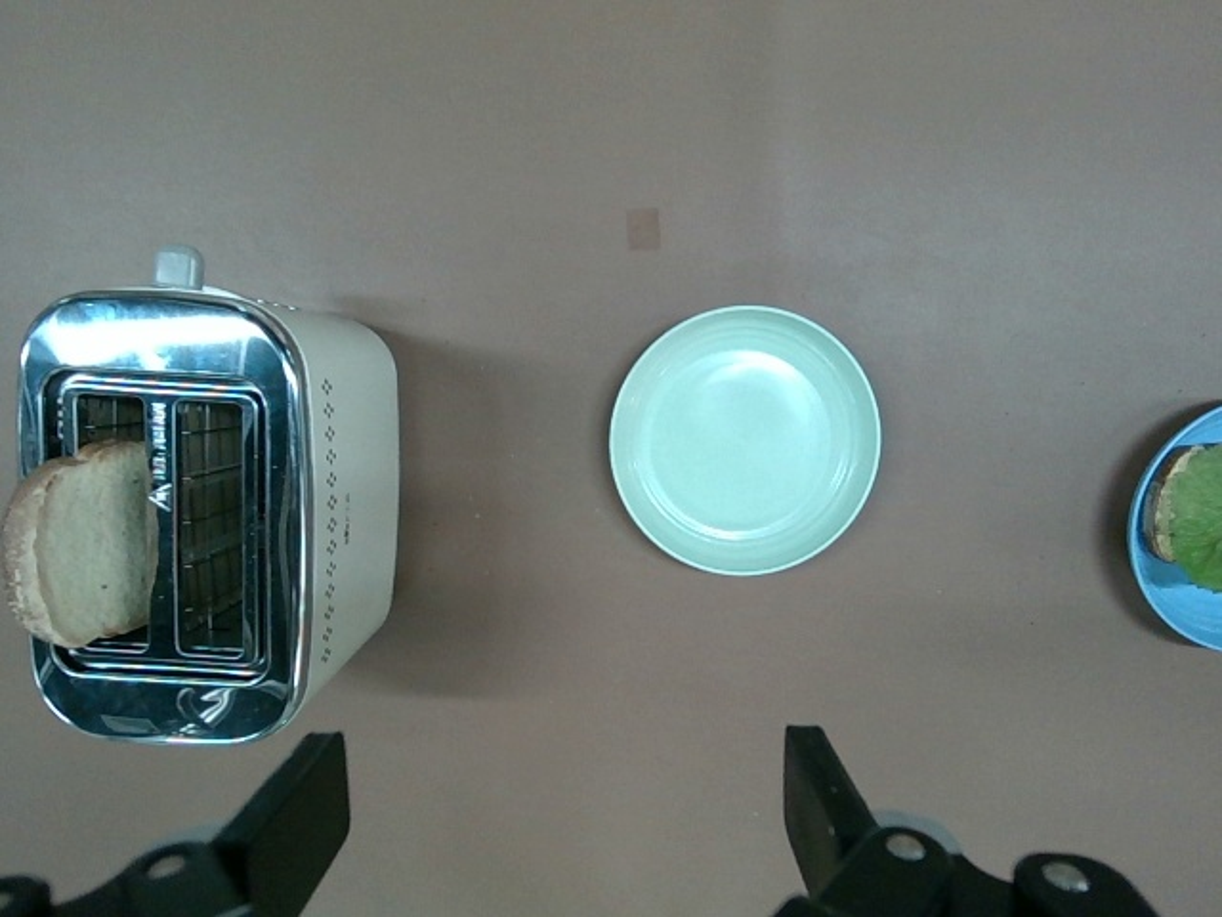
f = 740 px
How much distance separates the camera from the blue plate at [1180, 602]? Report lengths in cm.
Looks like 57 centimetres.
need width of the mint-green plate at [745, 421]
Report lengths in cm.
Maybe 20 centimetres.
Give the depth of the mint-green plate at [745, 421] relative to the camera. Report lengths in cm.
About 56 centimetres from the camera.
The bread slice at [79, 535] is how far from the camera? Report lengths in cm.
Depth: 37 centimetres.
